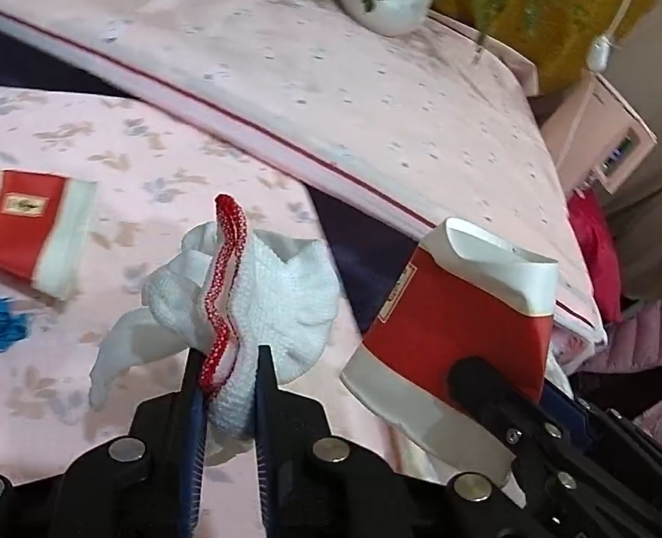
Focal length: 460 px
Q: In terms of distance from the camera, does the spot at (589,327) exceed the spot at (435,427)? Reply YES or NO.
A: YES
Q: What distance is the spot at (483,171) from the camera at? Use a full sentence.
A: From where the picture was taken, the spot at (483,171) is about 22.7 inches away.
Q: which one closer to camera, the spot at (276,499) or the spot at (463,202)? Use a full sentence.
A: Depth-wise, of the spot at (276,499) and the spot at (463,202), the nearer is the spot at (276,499).
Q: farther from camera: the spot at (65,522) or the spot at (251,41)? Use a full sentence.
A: In this photo, of the spot at (65,522) and the spot at (251,41), the more distant one is the spot at (251,41).
